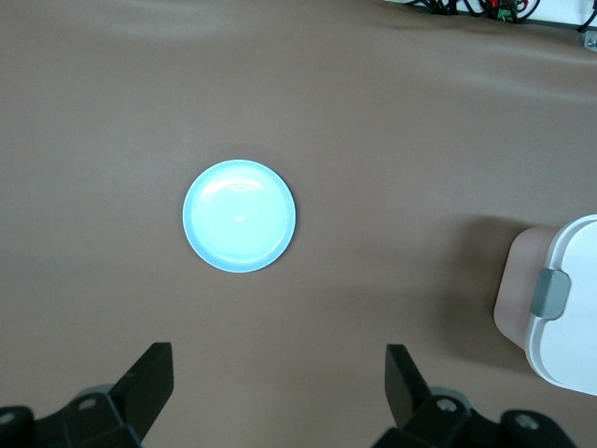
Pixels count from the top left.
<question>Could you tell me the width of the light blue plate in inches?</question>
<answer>~7 inches</answer>
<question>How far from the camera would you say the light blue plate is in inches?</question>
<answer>~24 inches</answer>
